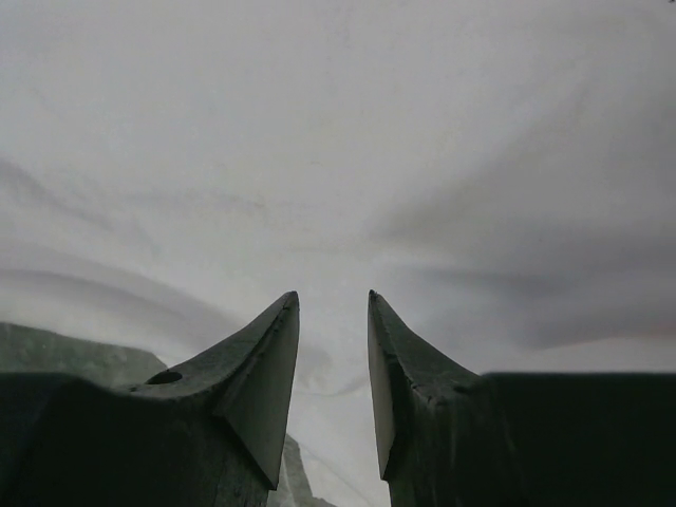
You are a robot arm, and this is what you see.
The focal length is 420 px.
Which is closest to the camera between pixel [493, 57] and pixel [318, 445]?
=> Pixel [493, 57].
Looking at this photo, what's the depth of pixel [578, 68]?
=> 14.2 cm.
Which sits in front relative to the camera, pixel [432, 273] or pixel [146, 105]?
=> Pixel [432, 273].
distance from camera to pixel [466, 191]?
=> 17.0 cm.
